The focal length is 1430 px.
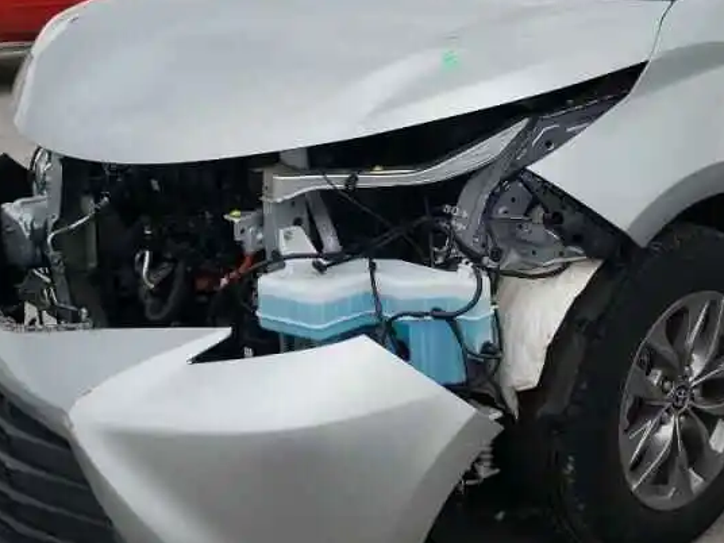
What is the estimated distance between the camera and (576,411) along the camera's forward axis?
286 cm

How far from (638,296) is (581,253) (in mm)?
157

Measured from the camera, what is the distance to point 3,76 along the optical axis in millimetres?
10175

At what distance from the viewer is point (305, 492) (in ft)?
8.25

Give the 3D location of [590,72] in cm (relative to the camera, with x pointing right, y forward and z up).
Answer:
(48, 295, 42)

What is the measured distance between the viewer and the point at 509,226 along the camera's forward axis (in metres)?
2.88

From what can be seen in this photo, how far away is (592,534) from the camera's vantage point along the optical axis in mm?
3045

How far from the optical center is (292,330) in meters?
2.68

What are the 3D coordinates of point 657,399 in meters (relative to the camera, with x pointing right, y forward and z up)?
(0.64, 3.08, -0.28)

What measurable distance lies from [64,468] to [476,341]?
0.80m

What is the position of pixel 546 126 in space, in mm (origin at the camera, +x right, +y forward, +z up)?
(382, 2928, 300)

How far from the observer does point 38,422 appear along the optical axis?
2.70 m

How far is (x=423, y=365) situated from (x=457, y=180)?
0.44 m

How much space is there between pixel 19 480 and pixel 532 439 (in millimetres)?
992

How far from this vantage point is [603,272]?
289cm

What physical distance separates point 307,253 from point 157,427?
1.52 feet

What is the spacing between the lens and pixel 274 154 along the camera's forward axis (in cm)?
288
